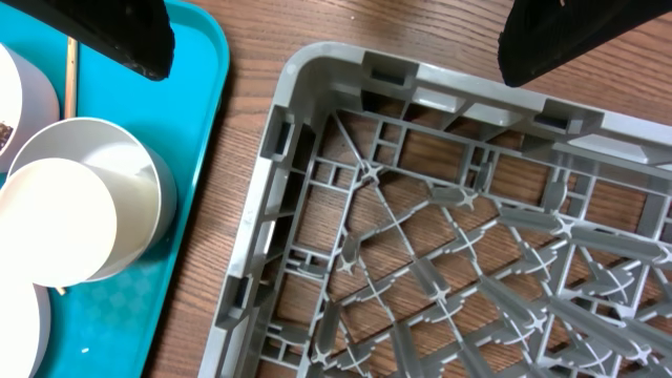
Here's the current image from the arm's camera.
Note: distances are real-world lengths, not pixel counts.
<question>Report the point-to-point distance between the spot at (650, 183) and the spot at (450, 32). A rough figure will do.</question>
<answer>Close to 18 cm.</answer>
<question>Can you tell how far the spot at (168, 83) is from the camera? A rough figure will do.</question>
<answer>That's 29 cm.</answer>
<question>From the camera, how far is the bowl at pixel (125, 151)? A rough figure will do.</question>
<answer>The bowl at pixel (125, 151) sits about 29 cm away.</answer>
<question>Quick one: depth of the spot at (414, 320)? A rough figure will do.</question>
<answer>Estimated at 26 cm.</answer>
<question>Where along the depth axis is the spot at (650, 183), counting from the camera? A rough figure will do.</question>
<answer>That's 23 cm.</answer>
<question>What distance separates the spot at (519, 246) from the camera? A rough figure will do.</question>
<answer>Roughly 25 cm from the viewpoint.</answer>
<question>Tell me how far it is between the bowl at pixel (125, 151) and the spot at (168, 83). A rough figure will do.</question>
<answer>Just about 7 cm.</answer>
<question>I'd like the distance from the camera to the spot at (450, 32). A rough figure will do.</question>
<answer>Depth: 27 cm.</answer>
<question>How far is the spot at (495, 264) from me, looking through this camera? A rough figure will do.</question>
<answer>26 cm.</answer>
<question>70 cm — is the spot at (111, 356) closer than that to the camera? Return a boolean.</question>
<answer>True</answer>
